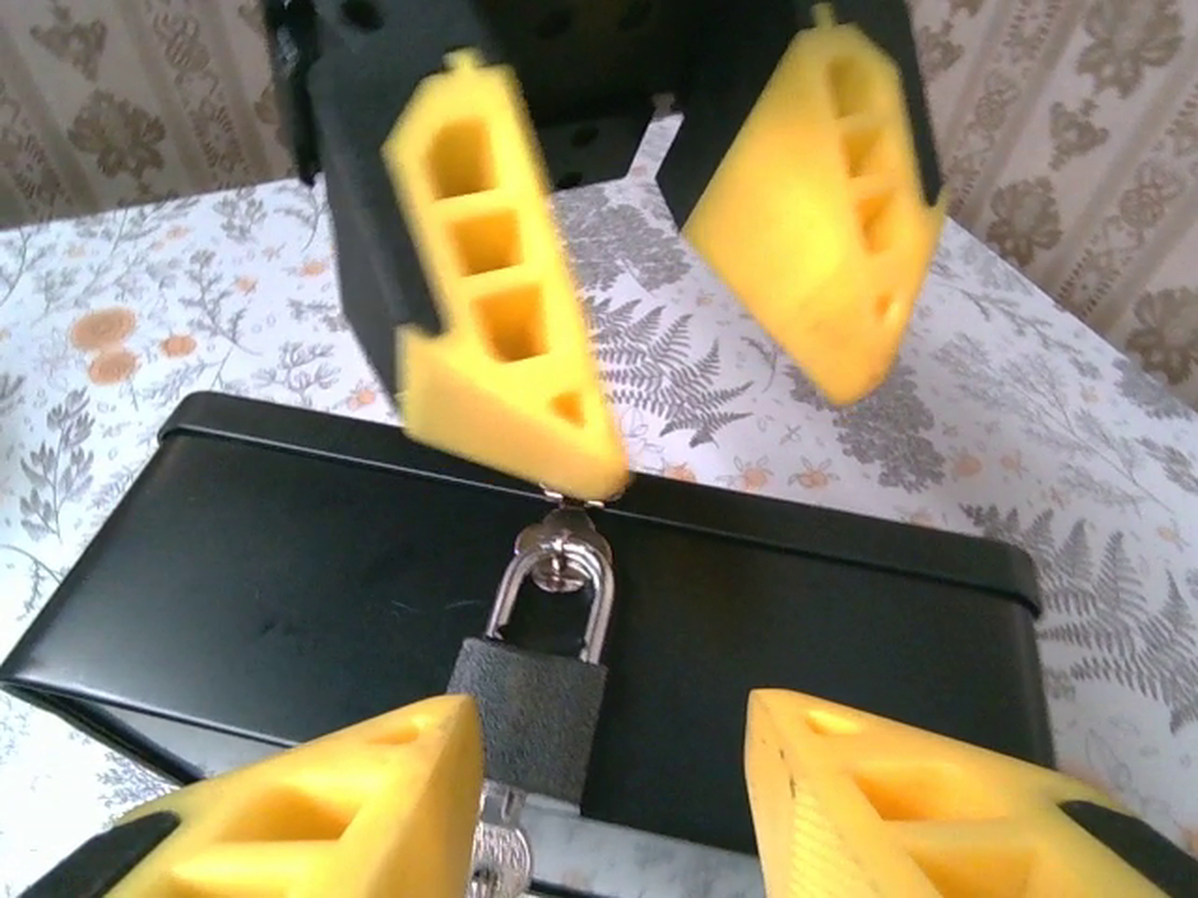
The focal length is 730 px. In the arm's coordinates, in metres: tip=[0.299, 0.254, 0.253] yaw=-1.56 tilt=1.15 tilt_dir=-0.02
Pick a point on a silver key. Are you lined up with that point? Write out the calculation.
Silver key: pixel (493, 865)
Where the gripper would land if lowered vertically: (590, 844)
Offset right in the image ≈ -0.018 m
Offset up in the image ≈ -0.003 m
Image right, in the arm's axes = (cos(yaw), sin(yaw)) = (cos(-1.56), sin(-1.56)) = (0.011, -1.000)
Image up, in the arm's axes = (-sin(yaw), cos(yaw)) = (1.000, 0.011)
Move = offset right × image right + offset up × image up = -0.018 × (0.011, -1.000) + (-0.003) × (1.000, 0.011) = (-0.003, 0.018) m
New position = tip + move = (0.299, 0.254) + (-0.003, 0.018) = (0.296, 0.272) m
Length of the move = √((-0.003)² + 0.018²) = 0.018 m
Lined up (within 0.02 m)? 0.018 < 0.02, so yes
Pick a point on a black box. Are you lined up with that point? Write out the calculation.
Black box: pixel (281, 582)
Where the gripper would land if lowered vertically: (590, 844)
Offset right in the image ≈ -0.073 m
Offset up in the image ≈ 0.056 m
Image right, in the arm's axes = (cos(yaw), sin(yaw)) = (cos(-1.56), sin(-1.56)) = (0.011, -1.000)
Image up, in the arm's axes = (-sin(yaw), cos(yaw)) = (1.000, 0.011)
Move = offset right × image right + offset up × image up = -0.073 × (0.011, -1.000) + 0.056 × (1.000, 0.011) = (0.055, 0.074) m
New position = tip + move = (0.299, 0.254) + (0.055, 0.074) = (0.354, 0.328) m
Length of the move = √(0.055² + 0.074²) = 0.092 m
Lined up (within 0.02 m)? 0.092 ≥ 0.02, so no
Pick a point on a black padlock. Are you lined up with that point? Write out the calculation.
Black padlock: pixel (536, 719)
Where the gripper would land if lowered vertically: (590, 844)
Offset right in the image ≈ -0.011 m
Offset up in the image ≈ 0.020 m
Image right, in the arm's axes = (cos(yaw), sin(yaw)) = (cos(-1.56), sin(-1.56)) = (0.011, -1.000)
Image up, in the arm's axes = (-sin(yaw), cos(yaw)) = (1.000, 0.011)
Move = offset right × image right + offset up × image up = -0.011 × (0.011, -1.000) + 0.020 × (1.000, 0.011) = (0.020, 0.011) m
New position = tip + move = (0.299, 0.254) + (0.020, 0.011) = (0.319, 0.265) m
Length of the move = √(0.020² + 0.011²) = 0.023 m
Lined up (within 0.02 m)? 0.023 ≥ 0.02, so no
